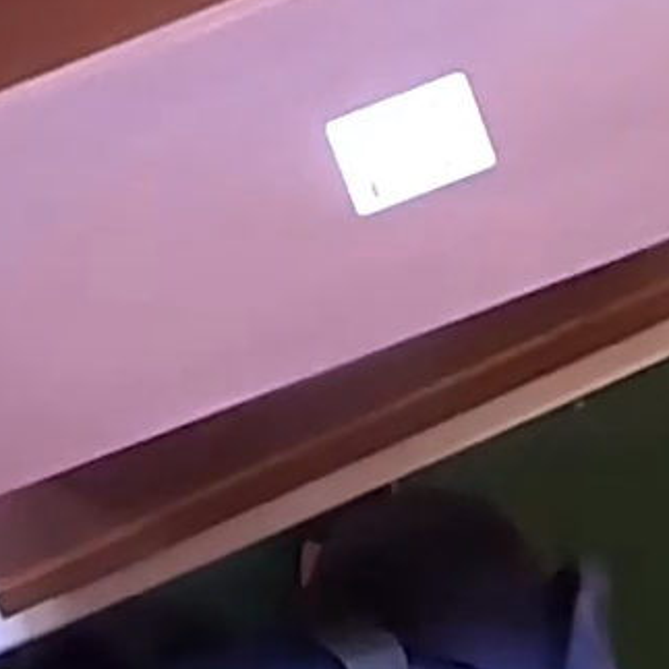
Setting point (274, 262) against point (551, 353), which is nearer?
point (274, 262)

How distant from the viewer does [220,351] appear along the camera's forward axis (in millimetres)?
520

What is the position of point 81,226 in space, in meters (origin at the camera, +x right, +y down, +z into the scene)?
(-0.107, -0.045, 0.518)

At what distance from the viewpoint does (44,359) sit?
1.699 ft

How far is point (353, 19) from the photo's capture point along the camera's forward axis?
0.502 metres

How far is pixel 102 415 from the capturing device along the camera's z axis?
523 mm

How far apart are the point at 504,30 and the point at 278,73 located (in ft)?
0.303

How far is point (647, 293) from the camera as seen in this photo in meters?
0.708

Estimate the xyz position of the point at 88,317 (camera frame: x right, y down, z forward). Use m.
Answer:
(-0.105, -0.007, 0.520)

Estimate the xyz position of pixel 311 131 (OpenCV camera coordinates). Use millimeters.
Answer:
(-10, -83, 510)

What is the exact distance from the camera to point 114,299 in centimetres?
51.9

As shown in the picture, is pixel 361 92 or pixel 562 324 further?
pixel 562 324

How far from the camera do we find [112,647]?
822 mm

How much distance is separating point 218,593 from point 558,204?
1.567ft

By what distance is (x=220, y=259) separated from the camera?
0.518 metres

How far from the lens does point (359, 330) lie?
519 mm

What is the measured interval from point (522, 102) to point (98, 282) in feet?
0.626

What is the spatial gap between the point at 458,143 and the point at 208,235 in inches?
4.34

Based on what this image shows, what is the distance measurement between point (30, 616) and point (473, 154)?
0.432 metres

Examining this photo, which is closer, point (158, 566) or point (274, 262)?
point (274, 262)

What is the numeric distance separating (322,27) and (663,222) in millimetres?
159
